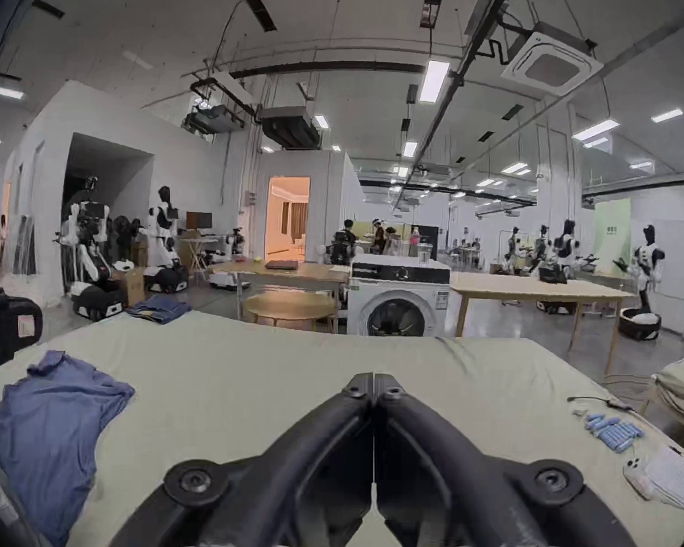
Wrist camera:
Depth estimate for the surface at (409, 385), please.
Somewhere near 0.69 meters.

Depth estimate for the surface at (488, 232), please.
Somewhere near 6.65 meters.

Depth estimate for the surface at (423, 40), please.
Somewhere near 2.87 meters.

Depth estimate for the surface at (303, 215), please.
Somewhere near 6.66 meters.

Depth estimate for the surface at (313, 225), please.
Somewhere near 6.44 meters.

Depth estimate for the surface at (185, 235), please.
Somewhere near 4.73 meters.

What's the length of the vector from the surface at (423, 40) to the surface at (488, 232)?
Best guess: 5.52 meters.

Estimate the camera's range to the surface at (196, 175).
Its depth is about 5.04 meters.

